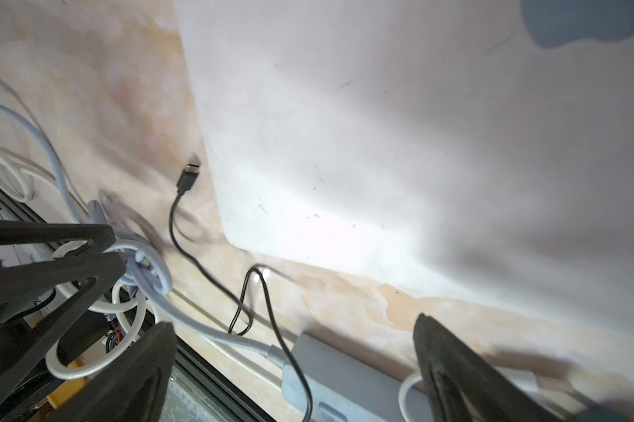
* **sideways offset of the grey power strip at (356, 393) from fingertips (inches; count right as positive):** 1.5
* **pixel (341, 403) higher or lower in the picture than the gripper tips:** lower
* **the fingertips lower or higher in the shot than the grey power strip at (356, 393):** higher
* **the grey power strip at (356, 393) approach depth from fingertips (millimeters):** 23
